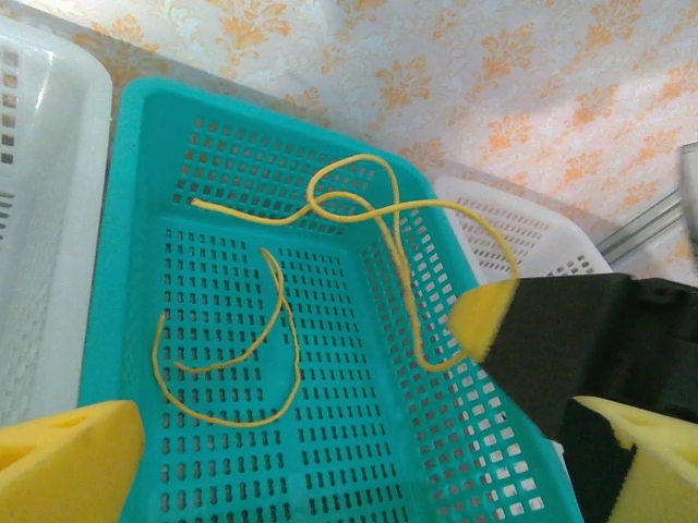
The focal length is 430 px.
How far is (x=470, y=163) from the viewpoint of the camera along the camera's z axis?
477 millimetres

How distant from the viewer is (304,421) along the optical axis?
1.010 ft

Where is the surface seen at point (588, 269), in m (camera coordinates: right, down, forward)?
(0.299, 0.009, 0.521)

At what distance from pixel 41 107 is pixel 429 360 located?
12.83 inches

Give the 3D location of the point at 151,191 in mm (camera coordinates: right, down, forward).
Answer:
(-145, -54, 322)

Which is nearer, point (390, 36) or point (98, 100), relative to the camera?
point (98, 100)

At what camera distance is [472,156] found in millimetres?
468

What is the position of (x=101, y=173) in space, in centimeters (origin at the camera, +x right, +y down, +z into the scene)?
(-12.6, -4.6, 22.2)

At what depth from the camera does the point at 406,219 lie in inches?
15.80

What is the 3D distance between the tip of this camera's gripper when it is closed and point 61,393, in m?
0.121

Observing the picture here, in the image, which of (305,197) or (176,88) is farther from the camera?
(305,197)

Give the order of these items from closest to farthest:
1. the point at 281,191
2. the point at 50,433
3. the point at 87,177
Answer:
the point at 50,433 < the point at 87,177 < the point at 281,191

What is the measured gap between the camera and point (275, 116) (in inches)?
13.38

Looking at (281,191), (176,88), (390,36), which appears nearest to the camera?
(176,88)

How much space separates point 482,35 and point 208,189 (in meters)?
0.263

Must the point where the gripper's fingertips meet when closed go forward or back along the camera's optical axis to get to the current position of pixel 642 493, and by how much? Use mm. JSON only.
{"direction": "back", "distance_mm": 25}

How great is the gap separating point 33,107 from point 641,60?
52.1 cm

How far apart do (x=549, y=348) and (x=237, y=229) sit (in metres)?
0.298

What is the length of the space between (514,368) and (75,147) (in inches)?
9.50

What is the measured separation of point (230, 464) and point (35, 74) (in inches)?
10.73

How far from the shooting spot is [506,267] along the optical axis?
559 mm

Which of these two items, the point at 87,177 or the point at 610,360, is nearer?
the point at 610,360

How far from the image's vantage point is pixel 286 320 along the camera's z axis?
0.354 m

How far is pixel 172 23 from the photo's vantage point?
29.7 centimetres

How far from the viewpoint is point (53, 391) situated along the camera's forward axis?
0.506 ft

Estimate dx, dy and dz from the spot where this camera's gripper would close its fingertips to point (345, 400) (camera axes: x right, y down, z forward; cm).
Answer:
(0.0, 7.3, 24.2)

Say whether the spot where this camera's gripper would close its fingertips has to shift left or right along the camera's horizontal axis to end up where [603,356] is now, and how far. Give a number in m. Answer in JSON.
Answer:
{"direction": "right", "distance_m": 0.081}
